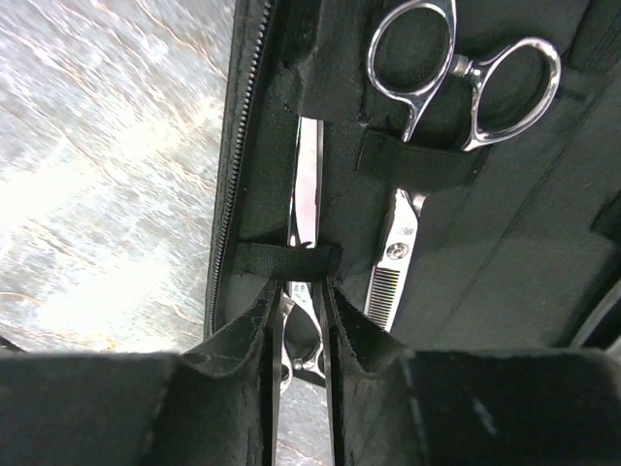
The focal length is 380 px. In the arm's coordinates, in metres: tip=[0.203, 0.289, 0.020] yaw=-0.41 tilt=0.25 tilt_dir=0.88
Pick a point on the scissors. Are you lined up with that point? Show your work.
Scissors: pixel (389, 272)
Going straight down, the gripper lands at: (303, 286)
Offset right in the image ~ 0.035 m
Offset up in the image ~ 0.002 m
Image right, in the arm's axes = (cos(yaw), sin(yaw)) = (cos(-0.41), sin(-0.41)) = (0.917, -0.399)
Image up, in the arm's axes = (-sin(yaw), cos(yaw)) = (0.399, 0.917)
Move = offset right * image right + offset up * image up = 0.035 * (0.917, -0.399) + 0.002 * (0.399, 0.917) = (0.033, -0.012) m
Goal = tip + move = (0.203, 0.289) + (0.033, -0.012) = (0.236, 0.277) m
Length of the move = sqrt(0.033**2 + (-0.012)**2) = 0.035 m
Lined up (within 0.02 m)? 0.035 >= 0.02, so no
